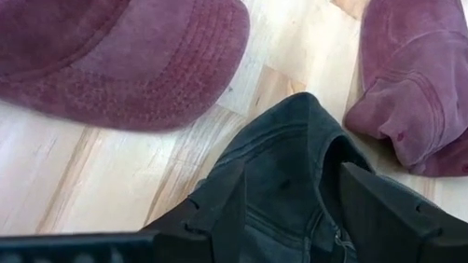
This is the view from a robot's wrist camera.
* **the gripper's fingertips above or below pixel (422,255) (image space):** Above
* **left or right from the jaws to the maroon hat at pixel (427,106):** Right
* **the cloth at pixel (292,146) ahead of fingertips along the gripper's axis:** 4 inches
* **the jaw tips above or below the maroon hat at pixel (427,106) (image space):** Below
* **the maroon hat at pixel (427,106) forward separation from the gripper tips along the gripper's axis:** 5 inches
